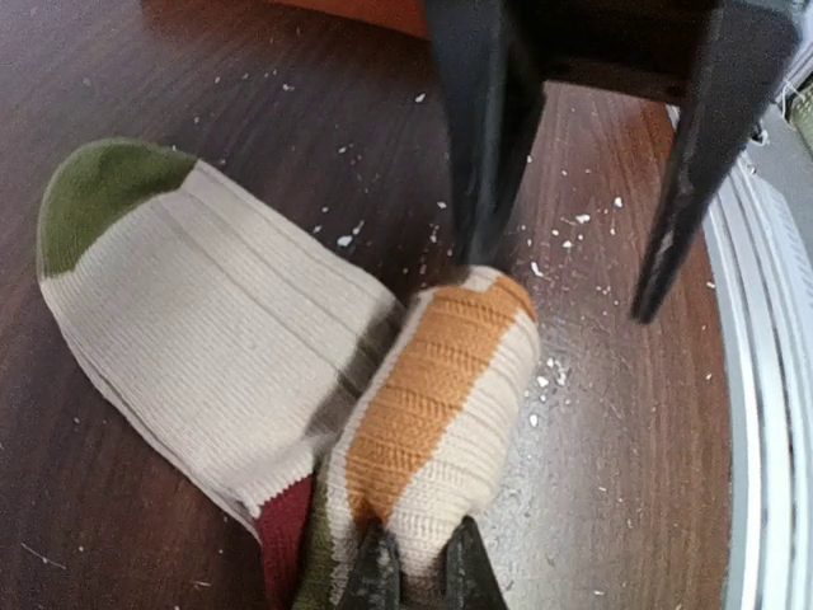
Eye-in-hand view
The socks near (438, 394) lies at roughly 3 inches from the camera.
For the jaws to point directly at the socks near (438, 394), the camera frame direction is up.
